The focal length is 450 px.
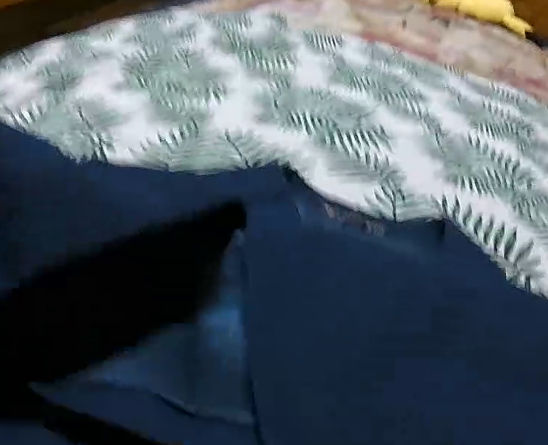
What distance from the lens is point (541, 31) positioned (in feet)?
4.78

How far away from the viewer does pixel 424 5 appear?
1.45 meters

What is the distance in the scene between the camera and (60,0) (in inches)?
52.63

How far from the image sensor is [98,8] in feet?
4.97

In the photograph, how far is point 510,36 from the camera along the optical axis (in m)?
1.36

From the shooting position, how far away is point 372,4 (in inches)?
55.25

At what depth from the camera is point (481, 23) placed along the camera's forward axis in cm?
139.8
